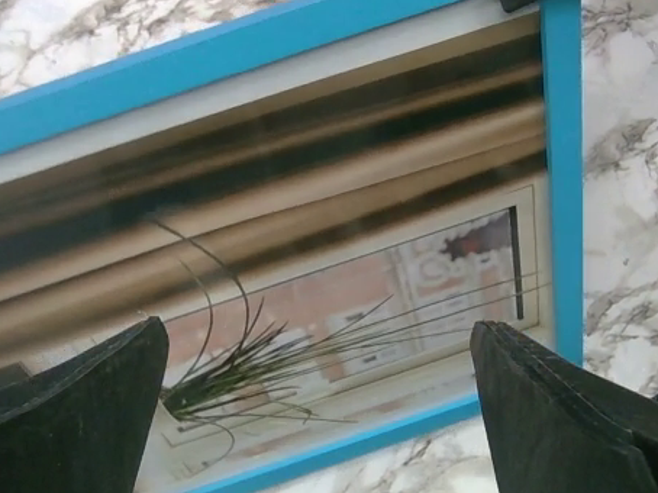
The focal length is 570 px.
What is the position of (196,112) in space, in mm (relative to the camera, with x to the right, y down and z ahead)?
(-63, -64, 275)

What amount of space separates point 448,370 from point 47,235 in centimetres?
28.3

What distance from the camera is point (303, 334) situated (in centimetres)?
36.9

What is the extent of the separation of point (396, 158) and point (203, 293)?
13.6 cm

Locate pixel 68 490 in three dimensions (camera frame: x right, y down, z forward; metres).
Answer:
(-0.044, 0.042, 0.096)

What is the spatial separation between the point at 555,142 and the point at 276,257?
173 mm

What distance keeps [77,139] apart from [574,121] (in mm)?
261

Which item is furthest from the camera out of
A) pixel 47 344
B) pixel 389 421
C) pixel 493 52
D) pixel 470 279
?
pixel 389 421

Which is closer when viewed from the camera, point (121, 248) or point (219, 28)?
point (219, 28)

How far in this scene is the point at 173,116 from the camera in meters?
0.274

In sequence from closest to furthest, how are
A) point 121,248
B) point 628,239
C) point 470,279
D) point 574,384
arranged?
point 574,384, point 121,248, point 470,279, point 628,239

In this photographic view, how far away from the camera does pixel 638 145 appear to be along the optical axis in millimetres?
545

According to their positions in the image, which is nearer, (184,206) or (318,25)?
(318,25)

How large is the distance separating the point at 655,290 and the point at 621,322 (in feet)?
0.149

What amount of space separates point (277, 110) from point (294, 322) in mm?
140

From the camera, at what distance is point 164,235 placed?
0.309m

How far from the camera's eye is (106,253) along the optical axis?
30.8cm

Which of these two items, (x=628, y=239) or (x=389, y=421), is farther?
(x=628, y=239)

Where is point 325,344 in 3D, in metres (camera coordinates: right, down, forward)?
(-0.002, 0.065, 0.378)

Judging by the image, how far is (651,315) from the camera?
0.493 metres

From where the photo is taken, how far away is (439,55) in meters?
0.284

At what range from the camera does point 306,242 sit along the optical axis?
33.0 centimetres

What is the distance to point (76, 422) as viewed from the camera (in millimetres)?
99
